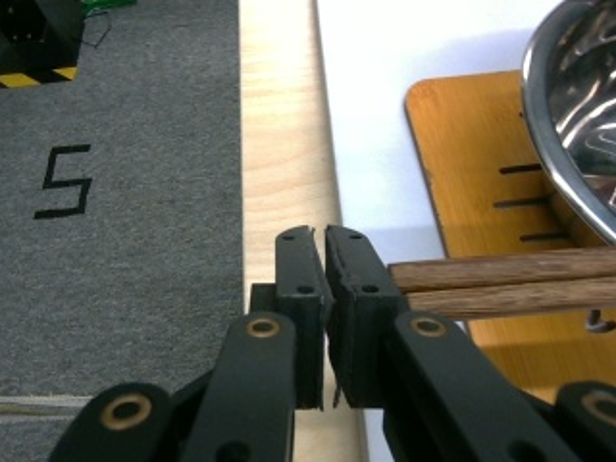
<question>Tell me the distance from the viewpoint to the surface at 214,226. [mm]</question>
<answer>About 898 mm.</answer>
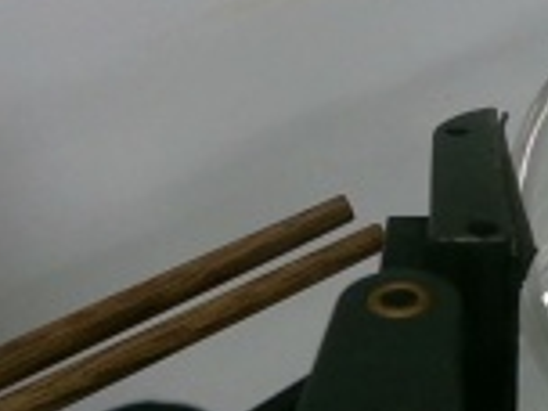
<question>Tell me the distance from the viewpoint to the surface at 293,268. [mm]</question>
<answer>About 119 mm.</answer>
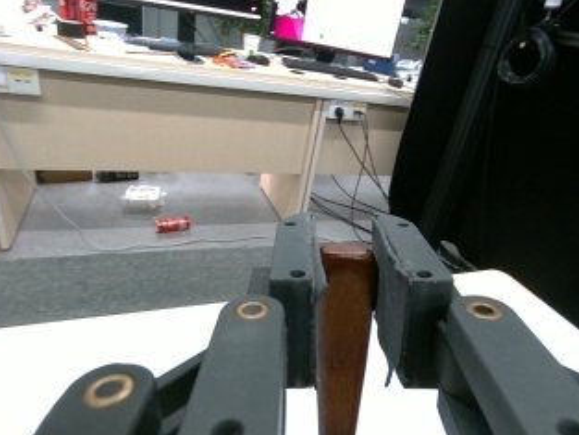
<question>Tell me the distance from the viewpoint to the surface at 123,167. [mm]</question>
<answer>About 1543 mm.</answer>
